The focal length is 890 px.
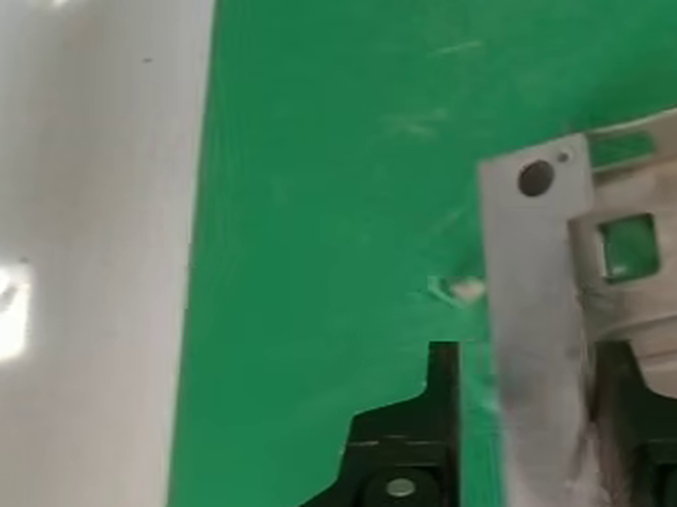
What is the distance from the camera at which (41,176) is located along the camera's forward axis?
1.522 feet

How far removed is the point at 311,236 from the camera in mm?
231

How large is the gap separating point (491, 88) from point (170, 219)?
21.8 cm

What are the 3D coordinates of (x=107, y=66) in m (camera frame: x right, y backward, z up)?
(-0.109, -0.463, 0.089)

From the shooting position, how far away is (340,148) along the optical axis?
23.5 centimetres

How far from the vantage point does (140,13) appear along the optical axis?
0.464 metres

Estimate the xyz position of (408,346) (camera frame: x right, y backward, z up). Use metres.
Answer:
(0.017, -0.206, -0.022)

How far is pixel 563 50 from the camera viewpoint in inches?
8.25

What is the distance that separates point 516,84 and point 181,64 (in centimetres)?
25.2

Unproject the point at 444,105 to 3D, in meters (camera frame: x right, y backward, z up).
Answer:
(0.027, -0.222, 0.036)

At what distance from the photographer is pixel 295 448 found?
0.702 feet

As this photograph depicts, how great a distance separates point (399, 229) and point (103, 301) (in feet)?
0.759

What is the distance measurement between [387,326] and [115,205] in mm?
247

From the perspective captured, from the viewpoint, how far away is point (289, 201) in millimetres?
238

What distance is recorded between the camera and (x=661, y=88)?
7.54 inches

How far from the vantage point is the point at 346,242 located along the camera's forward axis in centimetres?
22.4
